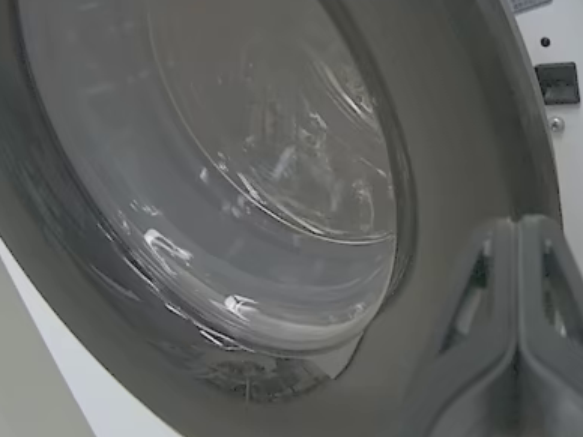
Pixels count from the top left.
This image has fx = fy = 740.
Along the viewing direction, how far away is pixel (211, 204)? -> Somewhere near 21.7 inches.
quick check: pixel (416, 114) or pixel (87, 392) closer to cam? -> Pixel (416, 114) is closer to the camera.
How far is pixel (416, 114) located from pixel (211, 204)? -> ~11.3 inches
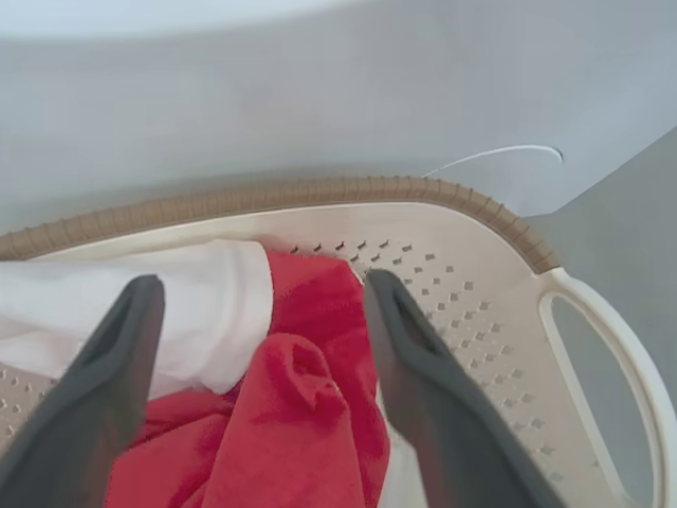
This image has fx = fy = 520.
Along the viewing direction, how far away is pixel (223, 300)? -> Somewhere near 8.7 inches.
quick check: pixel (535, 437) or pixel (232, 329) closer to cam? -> Pixel (232, 329) is closer to the camera.
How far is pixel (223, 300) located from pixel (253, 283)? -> ~0.6 inches
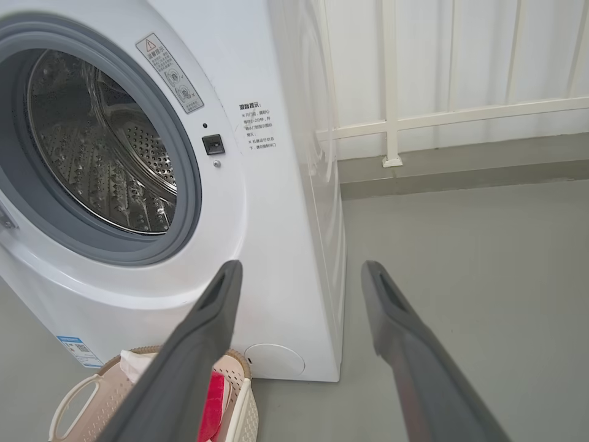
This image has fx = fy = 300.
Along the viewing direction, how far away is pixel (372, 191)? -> Somewhere near 46.1 inches.
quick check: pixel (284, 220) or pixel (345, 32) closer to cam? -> Pixel (284, 220) is closer to the camera.
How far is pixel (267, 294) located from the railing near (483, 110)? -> ~43.7 inches
